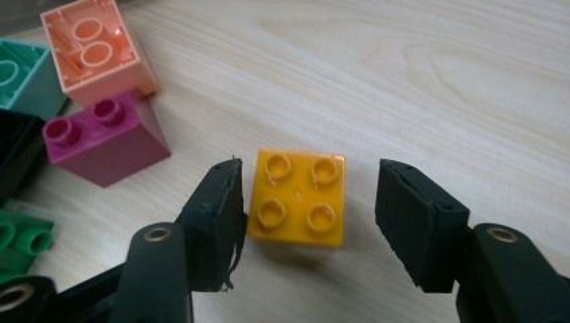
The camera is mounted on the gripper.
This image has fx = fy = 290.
A gripper closing on the yellow brick needs an opening of about 33 millimeters.
The table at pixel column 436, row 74 sits 141 millimeters from the camera.
The yellow brick is at a depth of 106 millimeters.
